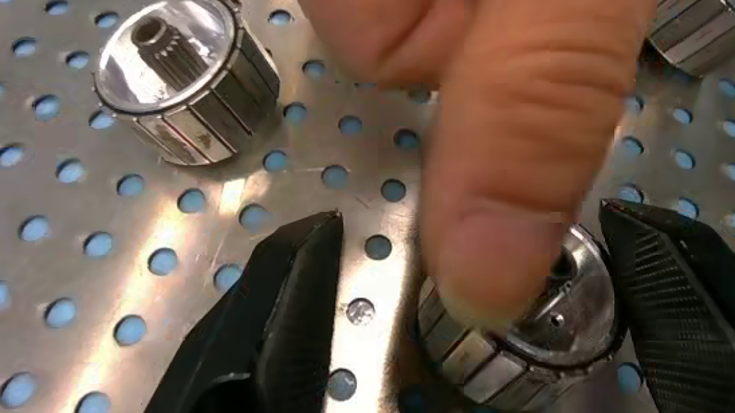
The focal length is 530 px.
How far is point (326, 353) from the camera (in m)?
0.088
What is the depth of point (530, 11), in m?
0.061
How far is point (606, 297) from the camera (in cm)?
9.7
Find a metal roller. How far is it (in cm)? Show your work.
Location: (184, 73)
Edges: (129, 19), (254, 130)
Size in pixels = sqrt((254 - 129)**2 + (130 - 19)**2) = 167 px
Actual size ~ 3.9 cm
Depth = focal length * actual size / size in pixels = 530 * 3.9 / 167 = 12.4 cm
